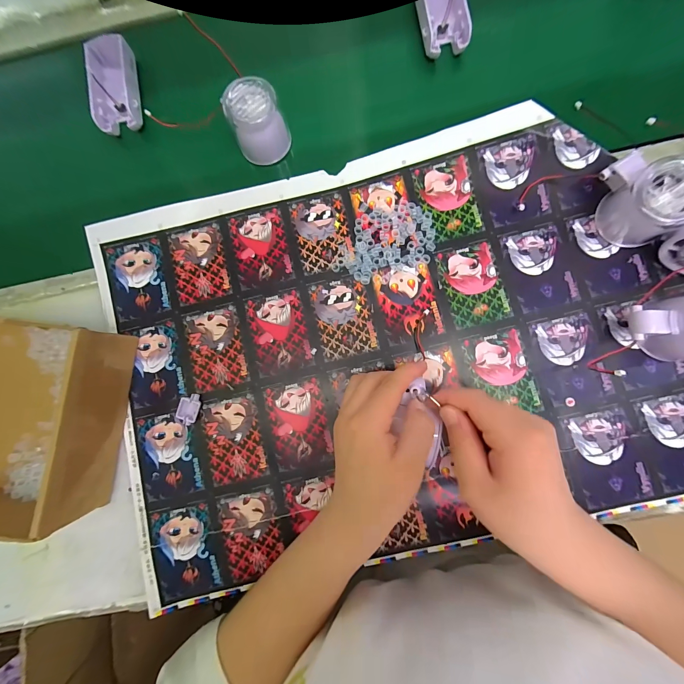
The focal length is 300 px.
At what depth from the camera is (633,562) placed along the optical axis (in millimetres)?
213

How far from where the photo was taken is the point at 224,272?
12.39 inches

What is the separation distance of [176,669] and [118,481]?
165mm

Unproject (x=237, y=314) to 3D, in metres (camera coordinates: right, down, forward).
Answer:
(-0.108, -0.029, 0.308)

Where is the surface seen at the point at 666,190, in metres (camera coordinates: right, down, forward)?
(0.270, -0.126, 0.249)

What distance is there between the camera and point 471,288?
0.983 feet

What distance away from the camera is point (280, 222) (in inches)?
12.52

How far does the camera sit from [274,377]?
0.986 feet

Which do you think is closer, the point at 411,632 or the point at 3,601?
the point at 411,632

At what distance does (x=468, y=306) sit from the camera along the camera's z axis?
29.7 centimetres

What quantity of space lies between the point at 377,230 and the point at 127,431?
12.90 inches

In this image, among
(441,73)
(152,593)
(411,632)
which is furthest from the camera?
(441,73)

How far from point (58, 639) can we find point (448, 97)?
3.246 feet

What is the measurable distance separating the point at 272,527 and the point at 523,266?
35.2cm

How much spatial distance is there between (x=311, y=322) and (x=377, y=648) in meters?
0.249

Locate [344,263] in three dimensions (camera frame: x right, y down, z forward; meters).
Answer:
(0.003, -0.081, 0.310)

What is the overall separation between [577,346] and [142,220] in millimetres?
454

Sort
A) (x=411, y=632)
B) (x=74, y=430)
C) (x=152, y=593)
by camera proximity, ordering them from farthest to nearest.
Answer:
(x=152, y=593) > (x=74, y=430) > (x=411, y=632)

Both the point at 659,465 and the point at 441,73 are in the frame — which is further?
the point at 441,73

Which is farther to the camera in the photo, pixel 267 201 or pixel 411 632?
pixel 267 201

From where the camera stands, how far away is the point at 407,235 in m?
0.308

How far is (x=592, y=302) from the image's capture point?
290 millimetres

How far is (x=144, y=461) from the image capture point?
302 millimetres
